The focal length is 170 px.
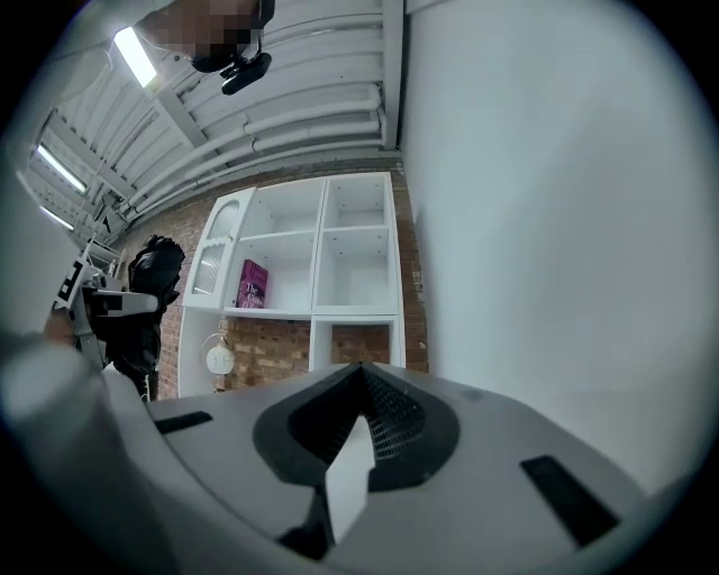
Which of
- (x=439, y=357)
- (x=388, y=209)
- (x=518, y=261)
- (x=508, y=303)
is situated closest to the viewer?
(x=518, y=261)

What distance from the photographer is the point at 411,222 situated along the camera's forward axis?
1.05 meters

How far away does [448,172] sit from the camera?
19.91 inches

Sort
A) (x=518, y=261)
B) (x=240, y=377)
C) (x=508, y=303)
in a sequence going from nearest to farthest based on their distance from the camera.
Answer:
1. (x=518, y=261)
2. (x=508, y=303)
3. (x=240, y=377)

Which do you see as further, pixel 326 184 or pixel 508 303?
pixel 326 184

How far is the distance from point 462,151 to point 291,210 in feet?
3.10

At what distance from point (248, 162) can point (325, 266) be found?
143.0 cm

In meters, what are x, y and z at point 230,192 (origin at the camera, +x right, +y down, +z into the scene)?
(-1.281, -0.869, 1.311)

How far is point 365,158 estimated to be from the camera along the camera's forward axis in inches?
50.82

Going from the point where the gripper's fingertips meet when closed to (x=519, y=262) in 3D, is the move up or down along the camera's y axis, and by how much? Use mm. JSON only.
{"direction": "up", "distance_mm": 89}

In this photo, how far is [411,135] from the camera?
0.89 m

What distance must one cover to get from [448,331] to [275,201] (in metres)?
1.10

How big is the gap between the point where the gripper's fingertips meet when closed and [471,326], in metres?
0.45

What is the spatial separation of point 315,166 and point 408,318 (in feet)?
4.68

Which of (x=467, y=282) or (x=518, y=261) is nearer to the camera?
(x=518, y=261)

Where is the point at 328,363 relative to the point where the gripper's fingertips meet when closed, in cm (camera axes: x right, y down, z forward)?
(-14.0, 30.1, 58.7)

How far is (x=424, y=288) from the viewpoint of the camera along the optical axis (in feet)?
2.94

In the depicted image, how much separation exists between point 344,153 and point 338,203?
774 mm

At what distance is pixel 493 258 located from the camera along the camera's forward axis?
33.1cm

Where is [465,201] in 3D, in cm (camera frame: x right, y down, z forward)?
(30.2, -23.5, 43.1)

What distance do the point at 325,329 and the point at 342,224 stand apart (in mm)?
610

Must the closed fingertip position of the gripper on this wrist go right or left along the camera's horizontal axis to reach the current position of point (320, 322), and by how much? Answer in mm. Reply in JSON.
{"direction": "left", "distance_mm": 141}

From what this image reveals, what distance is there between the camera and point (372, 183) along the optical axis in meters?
0.79

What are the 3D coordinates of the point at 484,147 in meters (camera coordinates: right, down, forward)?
(0.293, -0.322, 0.293)

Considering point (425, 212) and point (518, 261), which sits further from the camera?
point (425, 212)

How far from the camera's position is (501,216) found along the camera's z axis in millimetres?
290

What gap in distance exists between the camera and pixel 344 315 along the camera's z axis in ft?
1.84
